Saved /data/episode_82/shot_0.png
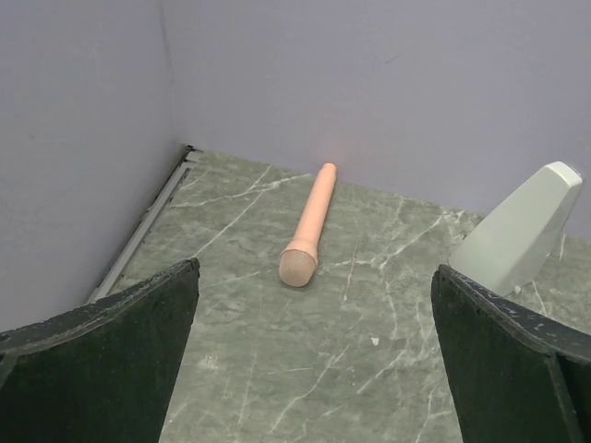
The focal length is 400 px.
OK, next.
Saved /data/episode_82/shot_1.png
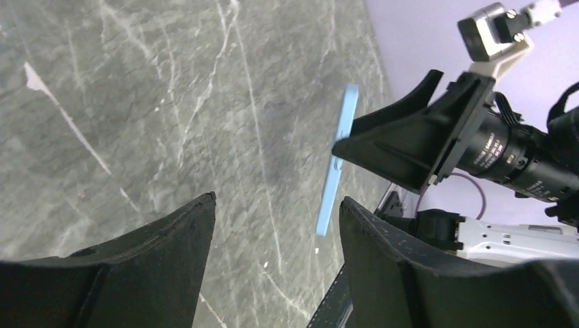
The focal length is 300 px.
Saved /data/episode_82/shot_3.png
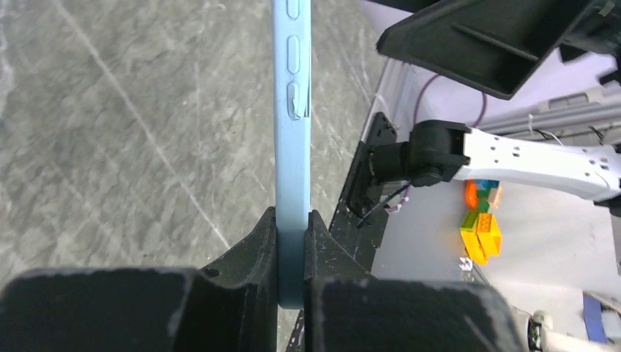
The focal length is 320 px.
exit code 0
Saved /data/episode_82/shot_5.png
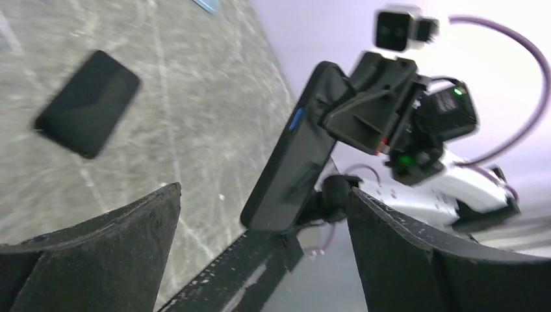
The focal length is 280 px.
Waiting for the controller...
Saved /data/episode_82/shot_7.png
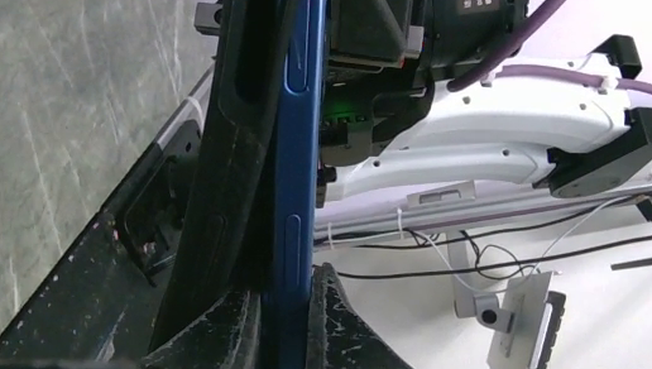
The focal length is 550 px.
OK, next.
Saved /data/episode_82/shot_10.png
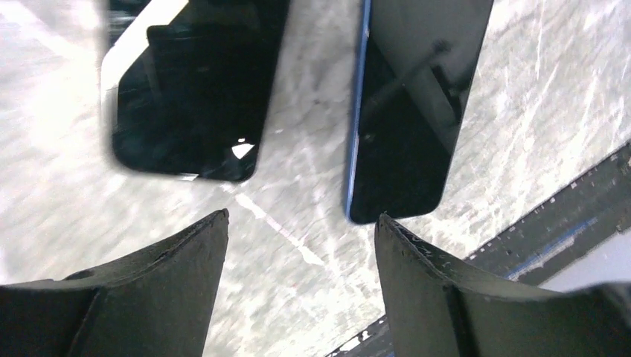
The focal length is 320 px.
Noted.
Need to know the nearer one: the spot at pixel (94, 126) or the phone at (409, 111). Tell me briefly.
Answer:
The spot at pixel (94, 126), by the look of it.
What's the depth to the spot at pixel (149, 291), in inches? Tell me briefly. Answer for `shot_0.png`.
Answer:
Close to 4.5in.
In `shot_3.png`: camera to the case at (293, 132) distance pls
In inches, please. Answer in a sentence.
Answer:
It's about 4.0in away.
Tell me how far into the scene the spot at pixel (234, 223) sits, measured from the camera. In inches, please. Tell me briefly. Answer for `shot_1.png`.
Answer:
13.6in.
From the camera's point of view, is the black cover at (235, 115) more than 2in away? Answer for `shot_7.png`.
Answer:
yes
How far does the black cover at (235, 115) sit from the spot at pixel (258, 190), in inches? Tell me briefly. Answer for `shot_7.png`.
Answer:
Roughly 0.7in in a straight line.
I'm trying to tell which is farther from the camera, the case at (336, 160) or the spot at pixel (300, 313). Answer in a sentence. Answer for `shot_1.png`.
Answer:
I think the spot at pixel (300, 313).
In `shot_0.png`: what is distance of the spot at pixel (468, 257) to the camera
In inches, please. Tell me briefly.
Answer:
Looks like 21.0in.
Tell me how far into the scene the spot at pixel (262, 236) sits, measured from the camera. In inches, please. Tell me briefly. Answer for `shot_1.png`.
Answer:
Around 14.9in.
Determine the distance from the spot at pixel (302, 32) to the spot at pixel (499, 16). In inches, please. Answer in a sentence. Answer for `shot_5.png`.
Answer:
I'd say 17.5in.
